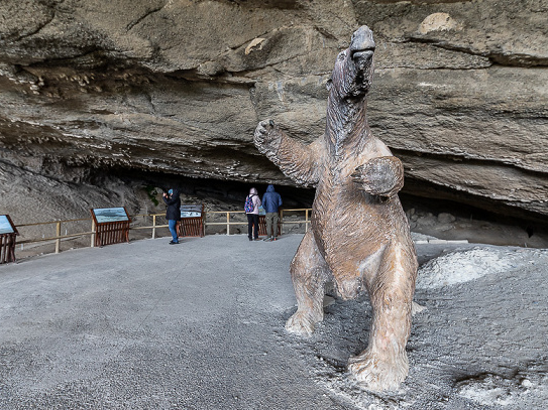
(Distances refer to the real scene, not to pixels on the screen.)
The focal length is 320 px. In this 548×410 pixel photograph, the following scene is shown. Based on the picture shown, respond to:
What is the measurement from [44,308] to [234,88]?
12.9 ft

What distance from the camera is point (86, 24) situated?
12.3 feet

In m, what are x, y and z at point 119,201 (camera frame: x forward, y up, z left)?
(10.74, 0.10, 5.37)

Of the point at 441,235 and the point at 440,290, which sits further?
the point at 441,235

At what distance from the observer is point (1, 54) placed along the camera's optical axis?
4129 mm

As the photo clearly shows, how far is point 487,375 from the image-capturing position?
157 centimetres

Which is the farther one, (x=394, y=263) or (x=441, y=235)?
(x=441, y=235)

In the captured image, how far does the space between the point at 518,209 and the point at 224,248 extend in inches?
236

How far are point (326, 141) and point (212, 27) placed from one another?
3.01 meters

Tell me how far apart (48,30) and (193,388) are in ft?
14.7

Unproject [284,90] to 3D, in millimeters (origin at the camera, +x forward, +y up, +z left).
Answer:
(4765, 1719, -141)

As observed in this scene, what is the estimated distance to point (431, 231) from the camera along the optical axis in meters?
9.96

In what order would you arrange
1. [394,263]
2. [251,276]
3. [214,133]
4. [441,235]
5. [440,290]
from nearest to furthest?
1. [394,263]
2. [440,290]
3. [251,276]
4. [214,133]
5. [441,235]

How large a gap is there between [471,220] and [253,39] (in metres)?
8.68

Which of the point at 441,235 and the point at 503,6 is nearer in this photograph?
the point at 503,6

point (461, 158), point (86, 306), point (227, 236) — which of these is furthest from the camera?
point (227, 236)

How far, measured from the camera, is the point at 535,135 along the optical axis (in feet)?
13.5

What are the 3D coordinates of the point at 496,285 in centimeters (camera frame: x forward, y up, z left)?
(290, -71, -194)

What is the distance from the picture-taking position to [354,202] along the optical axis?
181 centimetres

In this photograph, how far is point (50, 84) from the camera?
4982mm

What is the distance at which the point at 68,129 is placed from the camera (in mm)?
6522

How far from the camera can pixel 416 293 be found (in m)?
2.95

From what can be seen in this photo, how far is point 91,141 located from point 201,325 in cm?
673
